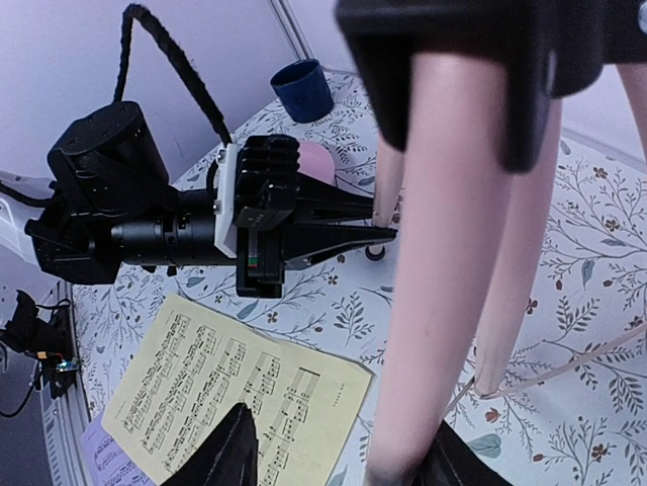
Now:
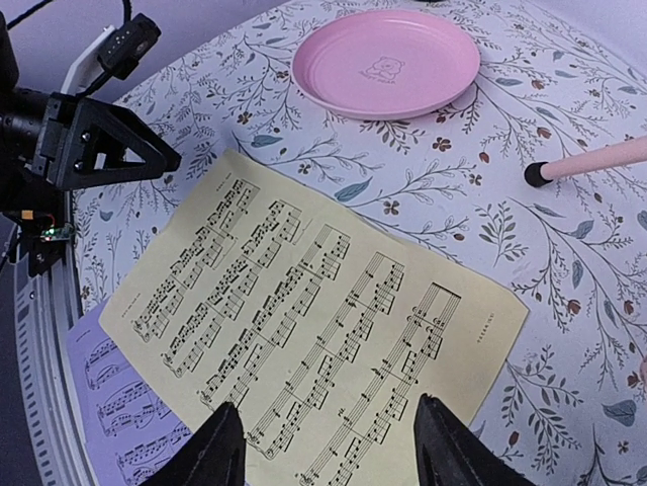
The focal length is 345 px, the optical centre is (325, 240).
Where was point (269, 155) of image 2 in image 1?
[197, 292]
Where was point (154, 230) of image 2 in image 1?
[131, 356]
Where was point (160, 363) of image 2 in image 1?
[140, 446]
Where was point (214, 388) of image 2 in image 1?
[172, 458]
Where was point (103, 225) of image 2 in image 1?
[99, 356]
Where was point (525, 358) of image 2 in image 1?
[374, 413]
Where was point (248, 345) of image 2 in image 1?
[190, 427]
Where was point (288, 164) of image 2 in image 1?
[208, 297]
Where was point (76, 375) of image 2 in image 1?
[89, 463]
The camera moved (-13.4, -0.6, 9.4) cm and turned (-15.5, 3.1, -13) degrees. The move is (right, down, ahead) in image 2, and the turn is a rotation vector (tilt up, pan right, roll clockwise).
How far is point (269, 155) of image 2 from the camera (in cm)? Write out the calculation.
Same point in image 1: (197, 292)
Lens distortion: too large to triangulate
Depth ~ 31.8 cm
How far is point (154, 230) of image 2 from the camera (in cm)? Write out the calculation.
Same point in image 1: (131, 356)
Lens distortion: too large to triangulate
Depth ~ 30.8 cm
